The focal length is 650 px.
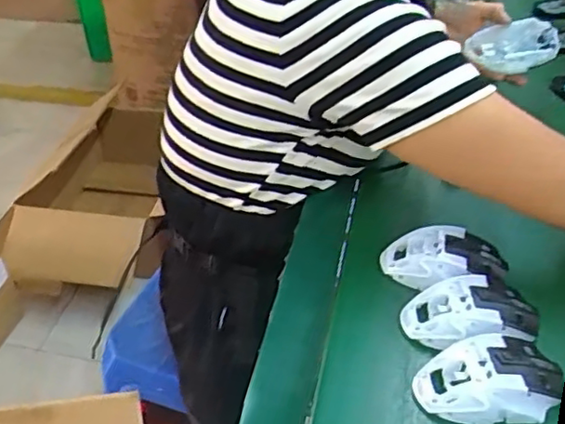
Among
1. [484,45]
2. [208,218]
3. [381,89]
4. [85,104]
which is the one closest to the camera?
[381,89]

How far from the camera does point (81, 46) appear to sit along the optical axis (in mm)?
2502

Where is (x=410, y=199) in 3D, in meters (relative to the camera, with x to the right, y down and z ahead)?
(0.141, -0.014, 0.718)

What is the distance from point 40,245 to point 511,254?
45.69 inches

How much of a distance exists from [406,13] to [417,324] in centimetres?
27.6

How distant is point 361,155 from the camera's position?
692mm

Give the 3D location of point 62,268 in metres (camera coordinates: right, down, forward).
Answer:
(-0.500, 0.128, 1.464)

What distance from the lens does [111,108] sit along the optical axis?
1.811 m

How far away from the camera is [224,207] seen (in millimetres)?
725

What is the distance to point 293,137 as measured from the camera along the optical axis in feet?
2.150

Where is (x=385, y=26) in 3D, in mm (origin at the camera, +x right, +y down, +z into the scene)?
(91, -164, 570)

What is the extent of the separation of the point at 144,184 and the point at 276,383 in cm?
140.2

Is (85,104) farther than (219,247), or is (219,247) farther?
(85,104)

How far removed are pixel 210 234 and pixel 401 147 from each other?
0.264 m

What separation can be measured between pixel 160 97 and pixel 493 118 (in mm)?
1666

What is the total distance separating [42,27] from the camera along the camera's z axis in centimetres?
261.1

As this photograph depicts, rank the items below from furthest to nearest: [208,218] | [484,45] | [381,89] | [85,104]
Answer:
1. [85,104]
2. [484,45]
3. [208,218]
4. [381,89]

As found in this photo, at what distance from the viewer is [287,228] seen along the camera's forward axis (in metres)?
0.706

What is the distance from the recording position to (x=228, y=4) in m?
0.655

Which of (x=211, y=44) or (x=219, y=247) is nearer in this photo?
(x=211, y=44)

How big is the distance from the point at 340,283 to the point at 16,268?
107.6cm

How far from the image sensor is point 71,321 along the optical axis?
5.127 ft

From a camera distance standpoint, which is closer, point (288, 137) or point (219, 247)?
point (288, 137)
